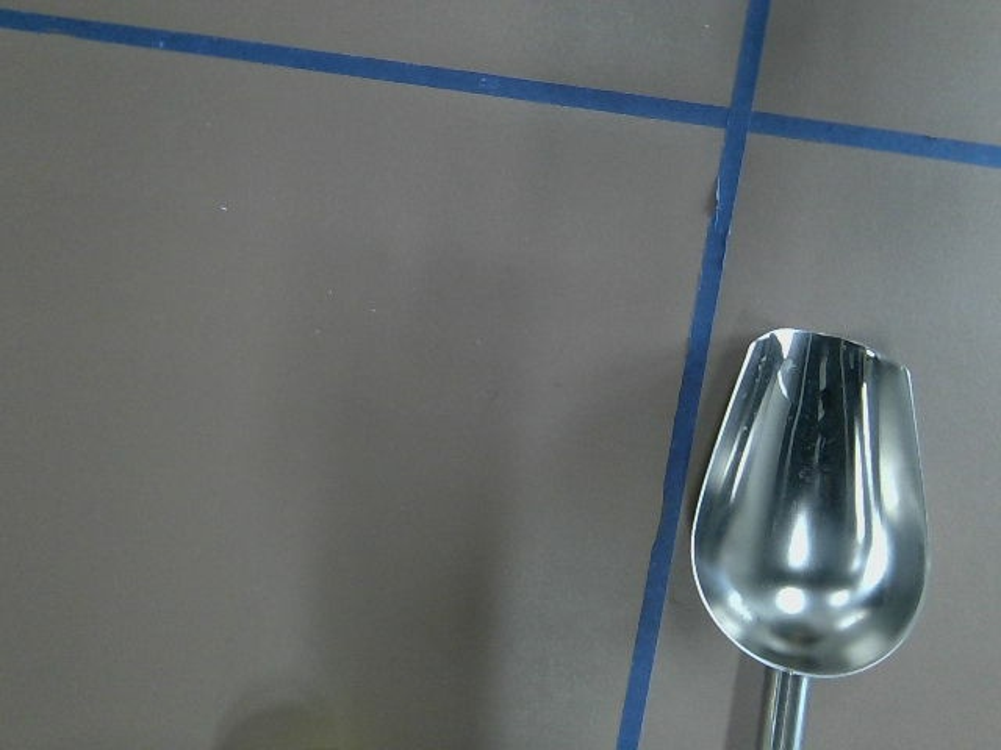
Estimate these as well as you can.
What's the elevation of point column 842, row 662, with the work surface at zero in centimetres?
4.0 cm.
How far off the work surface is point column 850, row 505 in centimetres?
2.6 cm.
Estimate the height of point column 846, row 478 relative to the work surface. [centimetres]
2.4 cm.
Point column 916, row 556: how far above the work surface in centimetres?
3.1 cm.
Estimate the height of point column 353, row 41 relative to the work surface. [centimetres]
0.0 cm.
